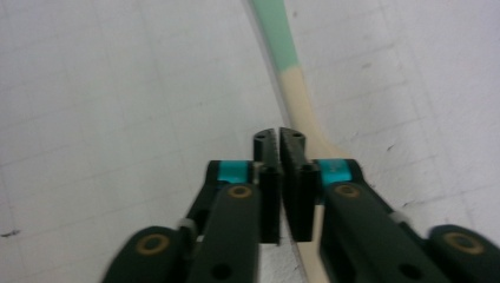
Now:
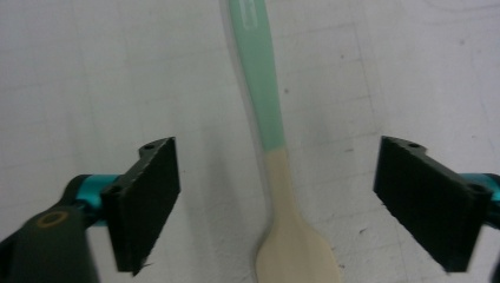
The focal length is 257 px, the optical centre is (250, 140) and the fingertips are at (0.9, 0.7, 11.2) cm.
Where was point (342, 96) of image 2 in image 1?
[353, 11]
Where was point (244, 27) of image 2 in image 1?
out of view
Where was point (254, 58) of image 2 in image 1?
out of view
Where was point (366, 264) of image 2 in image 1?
[397, 182]
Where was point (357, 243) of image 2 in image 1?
[386, 161]
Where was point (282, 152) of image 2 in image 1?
[296, 72]
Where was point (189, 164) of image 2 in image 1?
[205, 97]
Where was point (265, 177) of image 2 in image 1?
[282, 100]
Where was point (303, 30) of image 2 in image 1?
out of view
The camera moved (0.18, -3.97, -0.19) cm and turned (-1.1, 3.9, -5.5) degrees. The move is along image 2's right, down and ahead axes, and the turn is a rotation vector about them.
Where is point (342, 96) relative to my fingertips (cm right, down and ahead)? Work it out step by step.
In image 1: (353, 11)
Lens distortion: small
With the camera's turn undone = (353, 11) rotated by (1.1, -3.9, 5.5) degrees = (346, 18)
Shift in y = 18 - 96 = -78 px
Pixels from centre = 18 - 140 = -122 px
Depth = (focal length * move down - pixels from centre * move ahead) / shift = (257 * (-3.97) - (-122) * (-0.19)) / (-78) = (-1020.29 - 23.18) / (-78) = -1043.47 / (-78) = 13.4 cm
Right of the camera = (x - centre x) * depth / focal length = (342 - 250) * 13.4 / 257 = 4.8 cm
Down from the camera = (y - centre y) * depth / focal length = (96 - 140) * 13.4 / 257 = -2.3 cm
From the fingertips = (right, down, depth) - fingertips = (4.8, -2.3, 13.4) - (0.9, 0.7, 11.2) = (3.9, -3.0, 2.2) cm
Would closing now pinch that exact spot? no
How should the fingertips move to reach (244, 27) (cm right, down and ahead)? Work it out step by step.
In image 1: out of view, so can't triangulate
Depth ≈ 13.2 cm
Right of the camera = (x - centre x) * depth / focal length = (244 - 250) * 13.2 / 257 = -0.3 cm
Down from the camera = (y - centre y) * depth / focal length = (27 - 140) * 13.2 / 257 = -5.8 cm
From the fingertips = (right, down, depth) - fingertips = (-0.3, -5.8, 13.2) - (0.9, 0.7, 11.2) = (-1.2, -6.5, 2.0) cm
Would closing now pinch that exact spot? no
